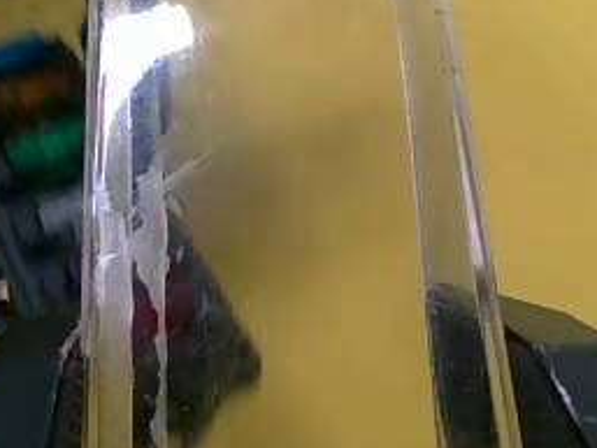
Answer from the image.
Is the spot at pixel (231, 10) at less than 20 cm from the camera? yep
The spot at pixel (145, 268) and the spot at pixel (231, 10): distance? No need to be exact. about 3 cm
what is distance of the spot at pixel (470, 261) to the camera
No need to be exact. about 9 cm
Guess how far the spot at pixel (523, 351) is from the lens. No need to be exact. about 8 cm
Say whether the spot at pixel (458, 198) is located less than 17 cm from the camera that shot this. yep
